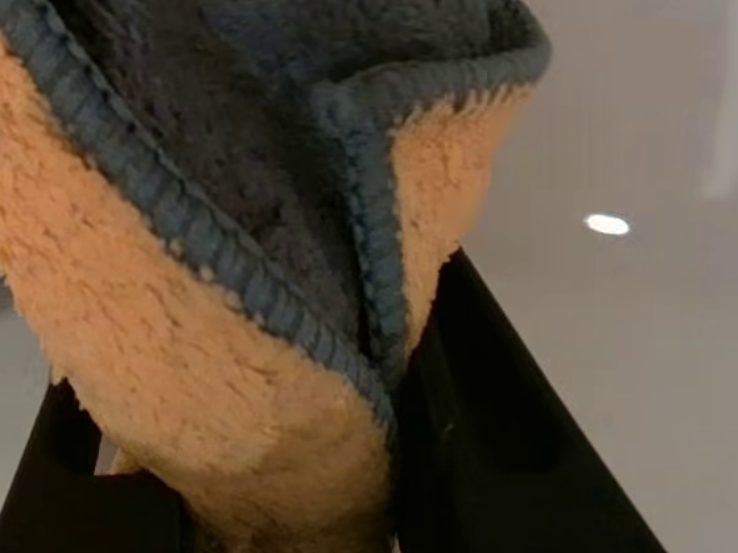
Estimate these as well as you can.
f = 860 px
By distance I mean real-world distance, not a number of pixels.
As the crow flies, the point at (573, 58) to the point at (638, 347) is 5 centimeters.
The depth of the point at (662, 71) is 14 centimeters.
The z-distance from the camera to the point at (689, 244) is 15 centimeters.
